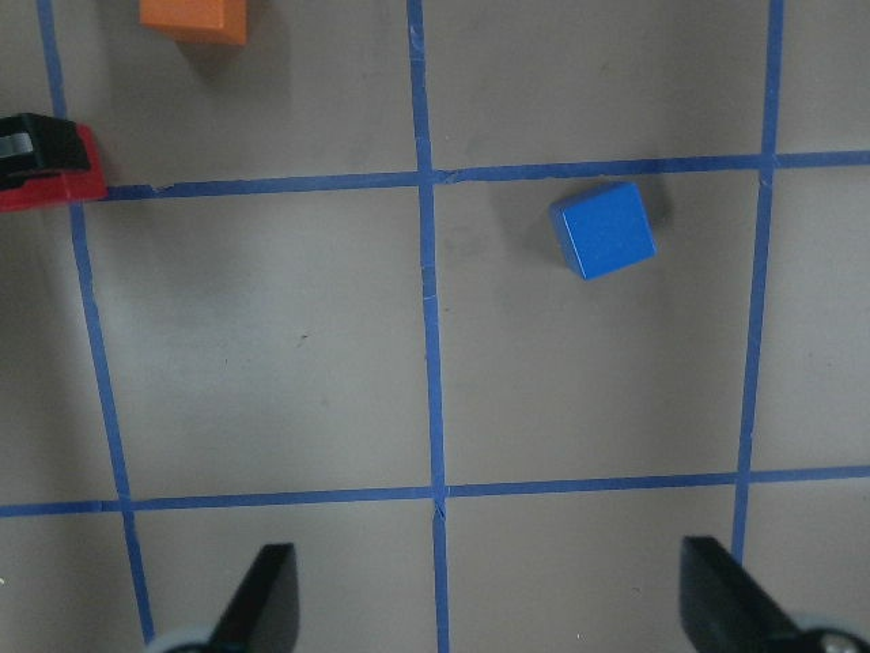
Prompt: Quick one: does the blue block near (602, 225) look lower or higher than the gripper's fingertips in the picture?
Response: higher

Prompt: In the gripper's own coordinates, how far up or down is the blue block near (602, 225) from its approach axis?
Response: up: 0.094 metres

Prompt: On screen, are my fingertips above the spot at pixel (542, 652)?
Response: yes

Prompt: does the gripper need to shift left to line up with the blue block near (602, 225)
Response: no

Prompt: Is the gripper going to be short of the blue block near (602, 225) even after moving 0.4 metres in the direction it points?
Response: no

